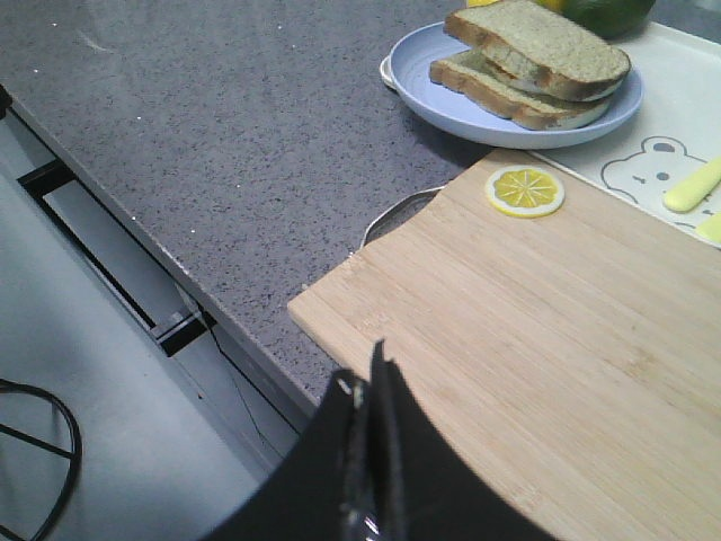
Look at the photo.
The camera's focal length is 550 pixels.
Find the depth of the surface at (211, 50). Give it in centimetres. 63.9 centimetres.
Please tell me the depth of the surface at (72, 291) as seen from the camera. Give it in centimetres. 156.9 centimetres.
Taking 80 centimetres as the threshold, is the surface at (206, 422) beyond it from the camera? Yes.
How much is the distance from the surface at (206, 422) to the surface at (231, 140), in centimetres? 93.5 centimetres.
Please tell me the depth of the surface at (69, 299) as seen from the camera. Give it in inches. 61.1 inches.
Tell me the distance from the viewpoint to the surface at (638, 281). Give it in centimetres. 36.5 centimetres.
